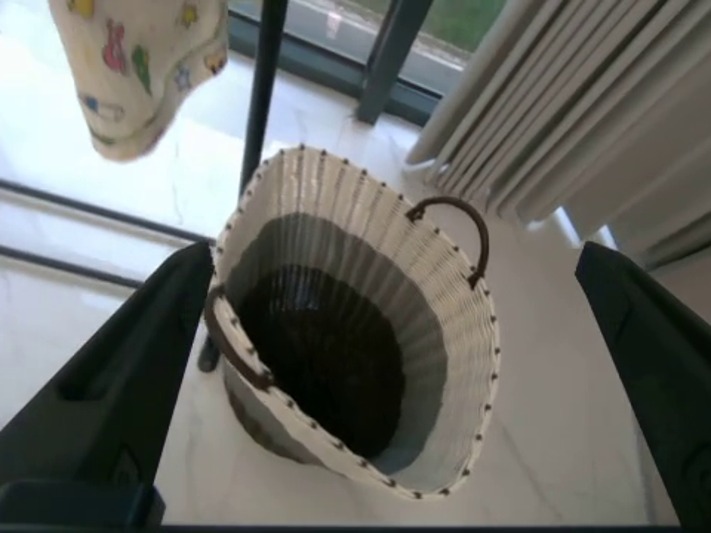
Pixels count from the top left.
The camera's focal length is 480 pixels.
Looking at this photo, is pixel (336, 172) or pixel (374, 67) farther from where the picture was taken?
pixel (374, 67)
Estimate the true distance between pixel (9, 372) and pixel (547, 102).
120.5 cm
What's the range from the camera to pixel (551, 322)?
127.7 cm
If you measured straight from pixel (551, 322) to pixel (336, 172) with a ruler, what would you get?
81.8 cm
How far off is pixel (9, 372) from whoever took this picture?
86.1 cm
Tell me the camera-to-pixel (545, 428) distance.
113.8 cm
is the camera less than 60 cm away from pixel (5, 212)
no
